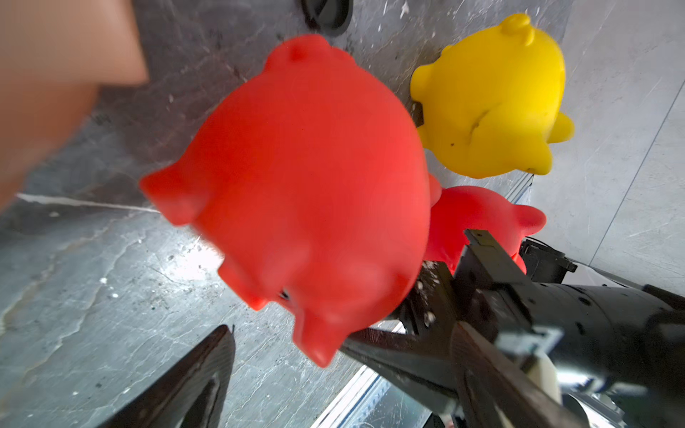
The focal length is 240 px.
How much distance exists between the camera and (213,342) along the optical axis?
0.271 ft

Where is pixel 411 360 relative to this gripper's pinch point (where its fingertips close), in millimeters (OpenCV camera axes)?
(35, 22, 24)

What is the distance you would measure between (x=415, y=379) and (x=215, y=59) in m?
0.180

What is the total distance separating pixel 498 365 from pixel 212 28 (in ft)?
0.545

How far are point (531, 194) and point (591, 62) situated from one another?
31.0cm

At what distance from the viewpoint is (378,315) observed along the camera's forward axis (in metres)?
0.095

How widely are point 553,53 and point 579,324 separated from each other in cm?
16.2

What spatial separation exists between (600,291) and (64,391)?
0.291 metres

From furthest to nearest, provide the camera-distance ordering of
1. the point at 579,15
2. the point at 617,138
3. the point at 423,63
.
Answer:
the point at 617,138 → the point at 579,15 → the point at 423,63

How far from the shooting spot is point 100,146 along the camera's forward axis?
0.327ft

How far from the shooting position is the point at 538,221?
226 mm

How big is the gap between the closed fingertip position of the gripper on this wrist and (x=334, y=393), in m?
0.263

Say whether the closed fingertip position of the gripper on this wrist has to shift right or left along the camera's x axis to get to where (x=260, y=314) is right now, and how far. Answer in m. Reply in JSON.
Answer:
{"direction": "left", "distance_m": 0.062}

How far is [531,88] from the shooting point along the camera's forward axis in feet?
0.534

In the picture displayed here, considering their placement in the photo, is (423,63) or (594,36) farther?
(594,36)

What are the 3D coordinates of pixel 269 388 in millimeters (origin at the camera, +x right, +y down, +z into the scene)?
(-65, 155, 217)

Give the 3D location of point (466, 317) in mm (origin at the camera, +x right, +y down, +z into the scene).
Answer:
(64, 54, 122)

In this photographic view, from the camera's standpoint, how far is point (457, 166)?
0.704ft

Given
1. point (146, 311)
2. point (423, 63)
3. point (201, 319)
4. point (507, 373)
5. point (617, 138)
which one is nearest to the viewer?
point (507, 373)

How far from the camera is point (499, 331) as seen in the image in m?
0.100

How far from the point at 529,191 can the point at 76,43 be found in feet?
2.809

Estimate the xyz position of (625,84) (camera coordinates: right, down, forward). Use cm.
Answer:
(55.1, -21.8, 46.3)

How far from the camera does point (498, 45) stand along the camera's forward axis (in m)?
0.167

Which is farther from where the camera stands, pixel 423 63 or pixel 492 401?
pixel 423 63

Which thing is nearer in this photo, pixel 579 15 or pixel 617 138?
pixel 579 15

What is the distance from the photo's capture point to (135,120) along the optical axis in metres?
0.104

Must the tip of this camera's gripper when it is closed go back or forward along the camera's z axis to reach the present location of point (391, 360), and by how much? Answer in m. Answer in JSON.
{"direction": "forward", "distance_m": 0.028}
